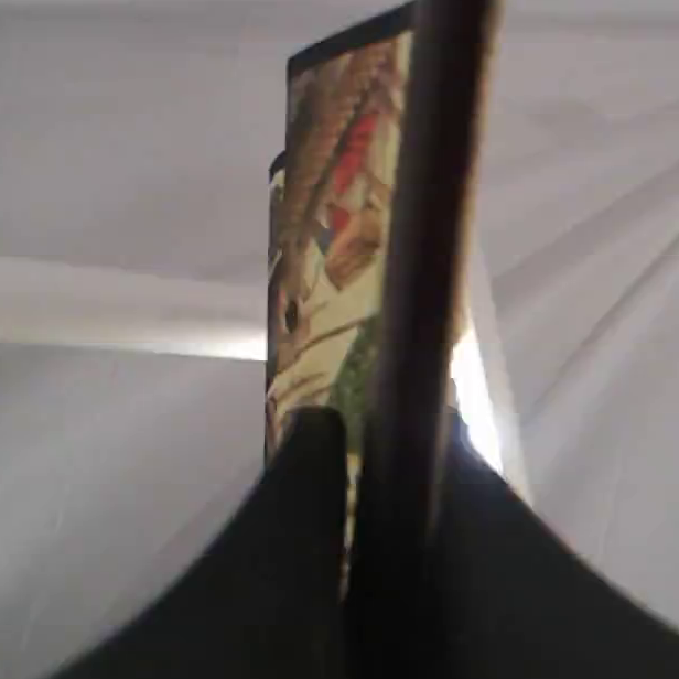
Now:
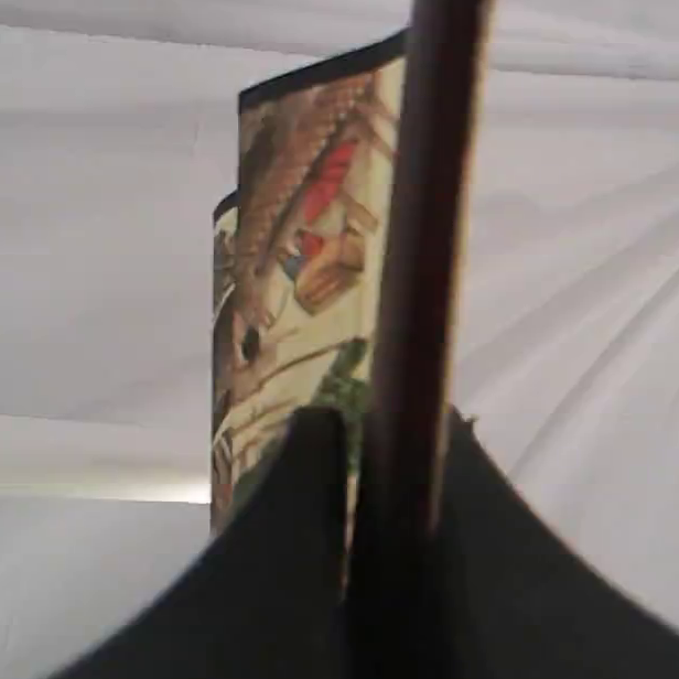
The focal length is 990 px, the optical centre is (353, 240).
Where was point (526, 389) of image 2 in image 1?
[568, 302]
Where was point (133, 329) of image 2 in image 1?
[178, 228]
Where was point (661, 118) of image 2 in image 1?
out of view
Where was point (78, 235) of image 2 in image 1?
[125, 133]
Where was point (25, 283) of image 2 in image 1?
[72, 180]
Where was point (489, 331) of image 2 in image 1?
[534, 243]
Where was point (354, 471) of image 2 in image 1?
on the gripper
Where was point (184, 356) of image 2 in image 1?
[228, 257]
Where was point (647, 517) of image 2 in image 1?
out of view
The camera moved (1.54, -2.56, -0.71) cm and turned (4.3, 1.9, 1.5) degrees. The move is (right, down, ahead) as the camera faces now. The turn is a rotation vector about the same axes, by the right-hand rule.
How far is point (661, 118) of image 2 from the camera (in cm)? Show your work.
In image 1: out of view, so can't triangulate
Depth by eye ≈ 137.5 cm
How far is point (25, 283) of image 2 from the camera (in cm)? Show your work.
In image 1: (72, 180)
Lens distortion: small
Without the rotation = (72, 180) rotated by (-4.3, -1.9, -1.5) degrees = (36, 262)
Parallax in y = 262 − 283 = -21 px
Pixels from centre = 262 − 240 = 22 px
Depth = (focal length × move down − pixels from centre × move ahead) ÷ parallax = (990 × (-2.56) − 22 × (-0.71)) ÷ (-21) = (-2534.4 − (-15.62)) ÷ (-21) = -2518.78 ÷ (-21) = 119.9 cm
